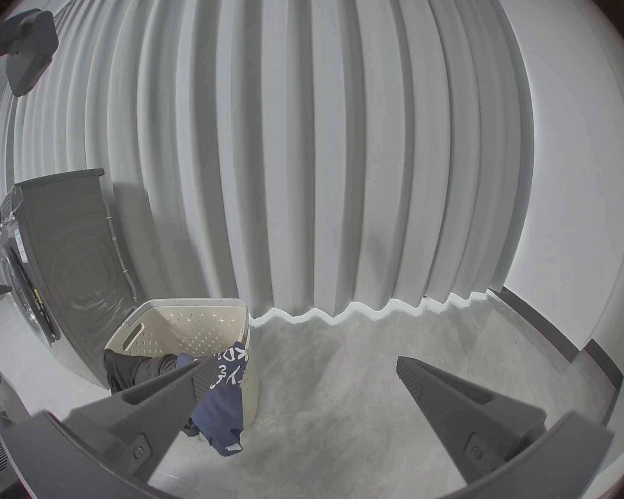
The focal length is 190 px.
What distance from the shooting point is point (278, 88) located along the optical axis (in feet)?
1.98

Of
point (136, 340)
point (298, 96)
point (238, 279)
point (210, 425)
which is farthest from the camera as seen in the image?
point (238, 279)

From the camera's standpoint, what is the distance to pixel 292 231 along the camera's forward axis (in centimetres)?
78.0

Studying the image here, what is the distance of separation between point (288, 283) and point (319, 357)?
1.166ft

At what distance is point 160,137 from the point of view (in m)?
0.62

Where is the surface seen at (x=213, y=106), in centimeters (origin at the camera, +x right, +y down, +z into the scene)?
(-38.7, -58.6, 62.3)

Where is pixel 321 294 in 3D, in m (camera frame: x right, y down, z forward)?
(0.046, 0.221, 0.930)

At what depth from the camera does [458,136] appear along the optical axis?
0.70 m

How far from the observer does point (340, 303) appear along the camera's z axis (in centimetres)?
92.3

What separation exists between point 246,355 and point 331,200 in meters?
0.62

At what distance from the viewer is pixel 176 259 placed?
79.4cm

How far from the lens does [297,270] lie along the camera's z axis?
851mm

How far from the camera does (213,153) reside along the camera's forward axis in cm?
68.6

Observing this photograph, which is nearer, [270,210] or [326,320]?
[270,210]

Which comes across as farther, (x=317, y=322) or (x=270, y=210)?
(x=317, y=322)

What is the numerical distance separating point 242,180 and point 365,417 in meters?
0.94

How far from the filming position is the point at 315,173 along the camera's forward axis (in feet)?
2.51

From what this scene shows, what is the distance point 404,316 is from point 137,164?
154.8 centimetres

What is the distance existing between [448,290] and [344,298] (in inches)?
24.52

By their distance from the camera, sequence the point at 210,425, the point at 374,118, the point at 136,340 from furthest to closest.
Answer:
the point at 374,118
the point at 136,340
the point at 210,425

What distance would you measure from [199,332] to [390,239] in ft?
2.77

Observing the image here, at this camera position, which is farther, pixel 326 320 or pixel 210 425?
pixel 326 320

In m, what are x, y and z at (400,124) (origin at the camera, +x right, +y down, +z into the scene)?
(0.349, -0.495, 0.649)
